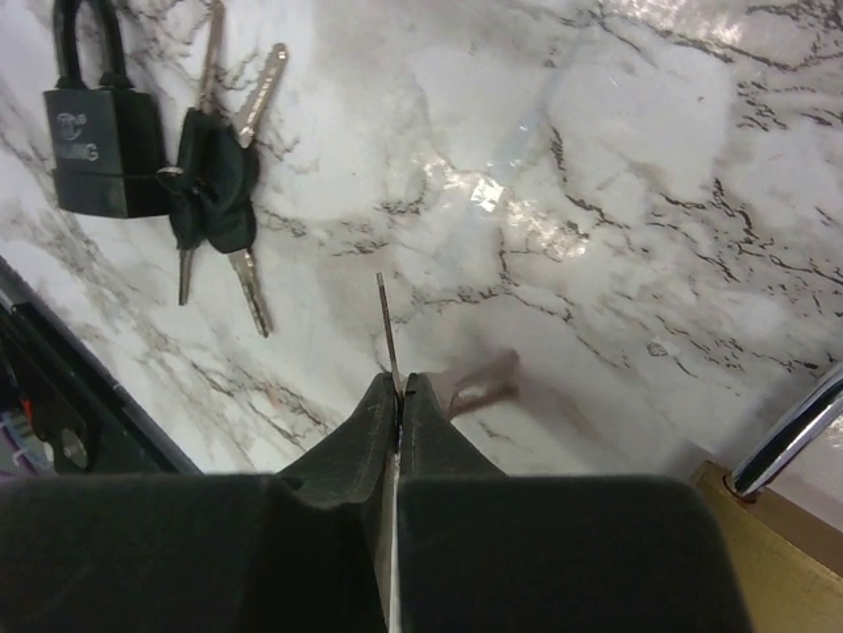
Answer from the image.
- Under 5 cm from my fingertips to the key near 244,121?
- No.
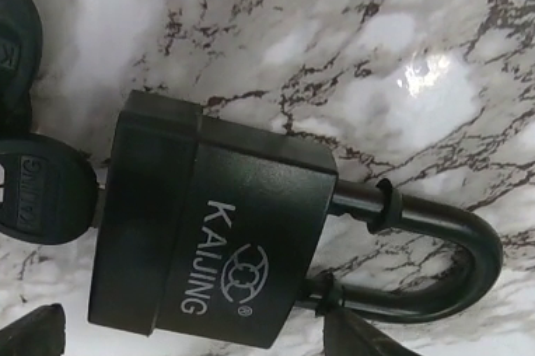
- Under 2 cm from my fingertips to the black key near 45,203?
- No.
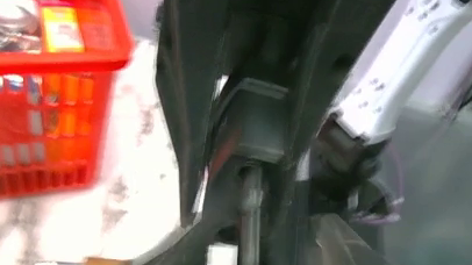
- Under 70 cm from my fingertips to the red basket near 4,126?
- Yes.
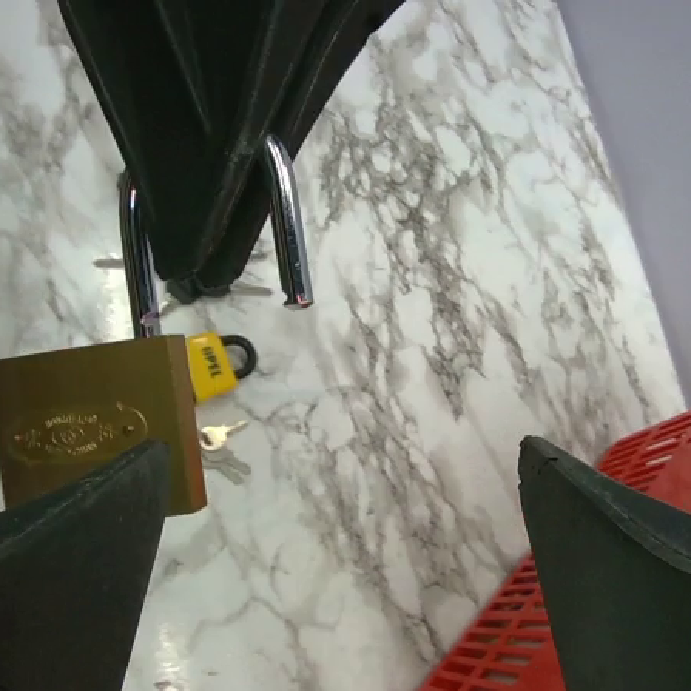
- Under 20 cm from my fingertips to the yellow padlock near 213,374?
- No.
